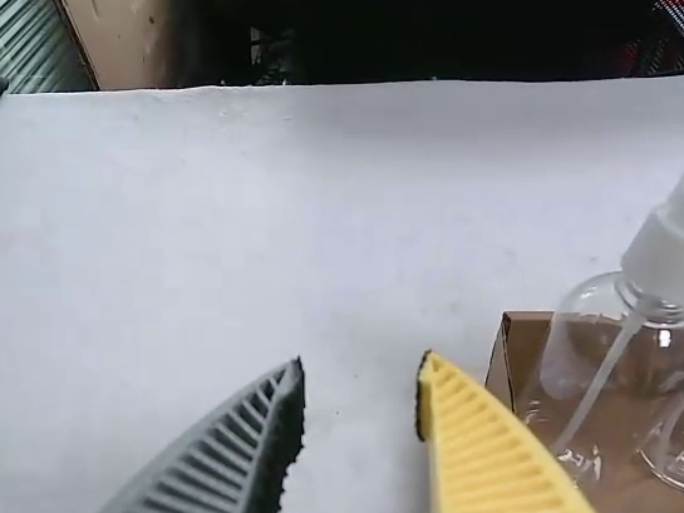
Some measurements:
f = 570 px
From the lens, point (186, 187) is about 14 in away.
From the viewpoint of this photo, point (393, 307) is 11 in away.
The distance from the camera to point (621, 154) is 14 in.
